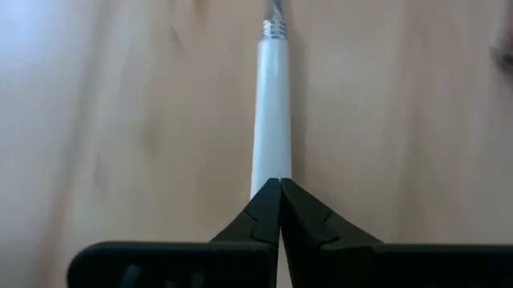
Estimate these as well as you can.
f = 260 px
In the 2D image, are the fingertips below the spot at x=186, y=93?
Yep.
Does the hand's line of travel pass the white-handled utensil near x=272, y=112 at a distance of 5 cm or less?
yep
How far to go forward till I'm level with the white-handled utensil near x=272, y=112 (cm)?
Roughly 1.1 cm ahead of the tips.
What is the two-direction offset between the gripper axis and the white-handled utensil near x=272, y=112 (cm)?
It's 0.4 cm left and 3.1 cm up.
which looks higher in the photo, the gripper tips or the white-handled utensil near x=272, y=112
The white-handled utensil near x=272, y=112 is higher in the photo.
